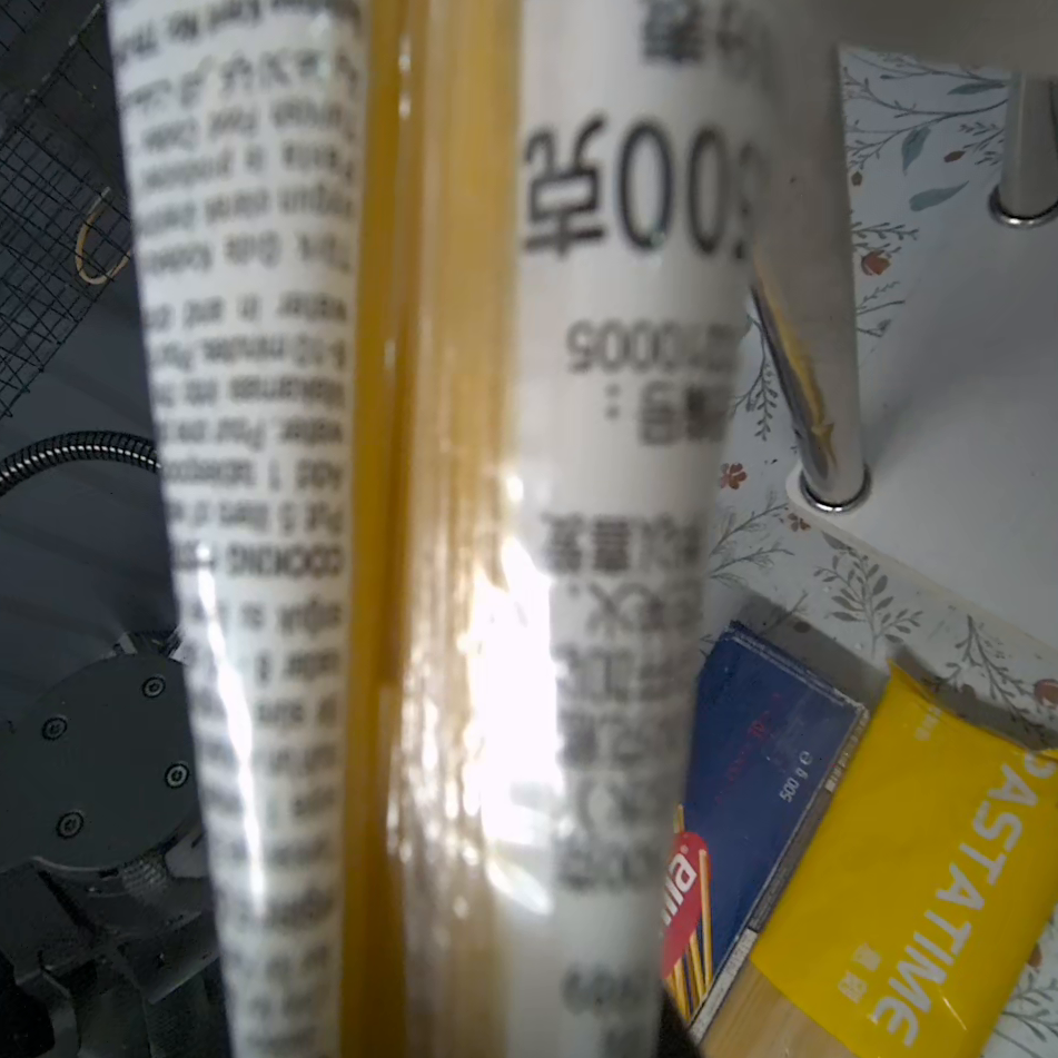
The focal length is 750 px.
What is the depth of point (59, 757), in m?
0.203
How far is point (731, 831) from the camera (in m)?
0.348
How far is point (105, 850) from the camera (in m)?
0.188
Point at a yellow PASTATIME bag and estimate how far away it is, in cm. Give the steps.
Pixel: (912, 913)
Endpoints: (840, 1044), (1003, 738)
Apparent size = sqrt((1003 - 840)^2 + (1044 - 738)^2) = 347 px
Actual size: about 13.9 cm
Depth = focal length * actual size / apparent size = 750 * 13.9 / 347 = 30.0 cm
